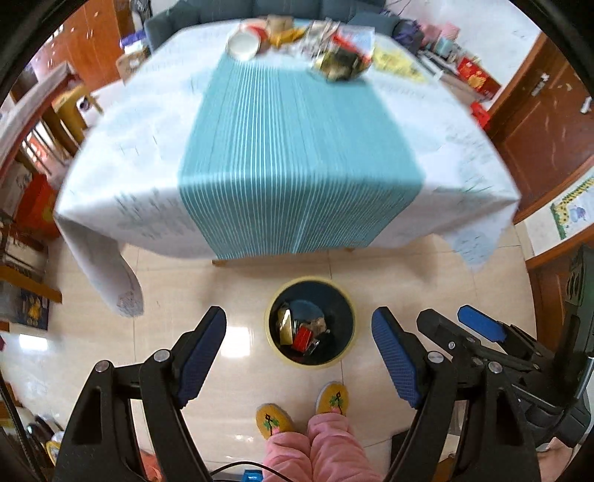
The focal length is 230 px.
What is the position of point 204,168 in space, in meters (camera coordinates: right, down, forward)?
(-0.075, -0.068, 0.167)

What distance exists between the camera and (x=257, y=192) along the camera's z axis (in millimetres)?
185

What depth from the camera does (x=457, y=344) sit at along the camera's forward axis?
0.347 feet

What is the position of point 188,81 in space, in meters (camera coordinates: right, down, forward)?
(-0.147, -0.230, 0.220)

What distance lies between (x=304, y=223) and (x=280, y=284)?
0.574 meters

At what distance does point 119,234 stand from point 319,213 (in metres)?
0.229

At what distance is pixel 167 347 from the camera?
0.666m

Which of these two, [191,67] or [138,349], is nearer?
[191,67]

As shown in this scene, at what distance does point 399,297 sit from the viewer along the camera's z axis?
2.710 feet

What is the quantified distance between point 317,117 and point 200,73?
0.197m

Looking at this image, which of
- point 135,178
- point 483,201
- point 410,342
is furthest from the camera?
point 483,201

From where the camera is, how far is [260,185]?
17.9cm

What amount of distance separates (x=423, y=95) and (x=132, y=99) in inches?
17.79

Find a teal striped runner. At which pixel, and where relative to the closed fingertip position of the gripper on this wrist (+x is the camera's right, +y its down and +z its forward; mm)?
(293, 148), offset (-2, -123, 53)

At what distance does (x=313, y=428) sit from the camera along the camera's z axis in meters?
0.541

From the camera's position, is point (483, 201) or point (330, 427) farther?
point (330, 427)

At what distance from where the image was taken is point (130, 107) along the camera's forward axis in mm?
197

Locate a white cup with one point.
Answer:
(243, 45)

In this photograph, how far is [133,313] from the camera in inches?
12.82
